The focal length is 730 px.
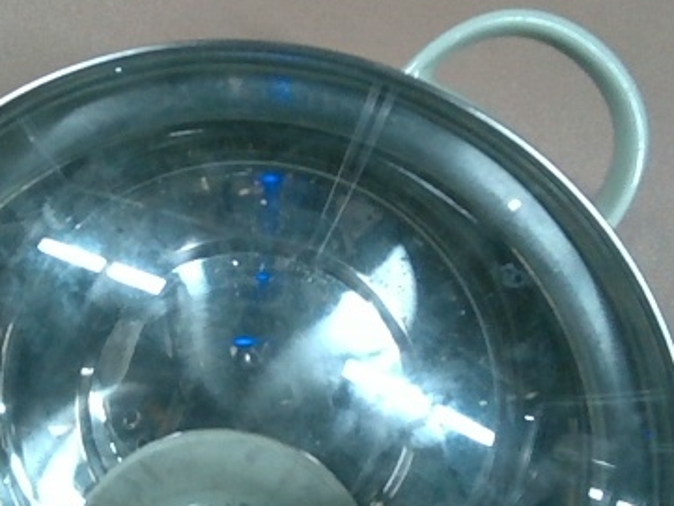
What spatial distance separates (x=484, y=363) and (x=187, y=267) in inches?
4.06

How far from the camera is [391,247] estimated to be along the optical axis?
9.29 inches

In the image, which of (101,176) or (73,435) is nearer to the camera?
(101,176)

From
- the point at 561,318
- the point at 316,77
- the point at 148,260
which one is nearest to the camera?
the point at 316,77

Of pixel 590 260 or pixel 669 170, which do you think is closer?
pixel 590 260

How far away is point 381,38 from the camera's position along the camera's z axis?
308mm

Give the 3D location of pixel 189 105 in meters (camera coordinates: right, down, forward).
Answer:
(-0.037, -0.036, 0.180)

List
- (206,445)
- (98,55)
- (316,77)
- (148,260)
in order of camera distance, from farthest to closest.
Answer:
1. (98,55)
2. (148,260)
3. (316,77)
4. (206,445)

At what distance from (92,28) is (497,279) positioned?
0.654 feet

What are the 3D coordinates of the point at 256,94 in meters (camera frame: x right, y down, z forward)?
(-0.020, -0.038, 0.179)

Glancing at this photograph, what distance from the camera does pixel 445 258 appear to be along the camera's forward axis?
0.735 ft

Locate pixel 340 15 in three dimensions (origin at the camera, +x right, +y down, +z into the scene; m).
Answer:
(0.001, -0.097, 0.306)

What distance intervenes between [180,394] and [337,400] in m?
0.058

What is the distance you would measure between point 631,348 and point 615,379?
0.011m

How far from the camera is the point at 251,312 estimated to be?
0.255 metres

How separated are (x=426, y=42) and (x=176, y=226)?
14.7cm

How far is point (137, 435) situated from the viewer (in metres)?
0.253

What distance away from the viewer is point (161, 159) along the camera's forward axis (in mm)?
194

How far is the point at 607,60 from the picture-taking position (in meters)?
0.196

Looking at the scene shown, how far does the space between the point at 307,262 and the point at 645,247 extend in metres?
0.161

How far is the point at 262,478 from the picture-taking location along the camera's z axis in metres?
0.146

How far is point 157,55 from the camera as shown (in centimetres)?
16.8

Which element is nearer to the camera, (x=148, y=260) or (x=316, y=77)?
(x=316, y=77)
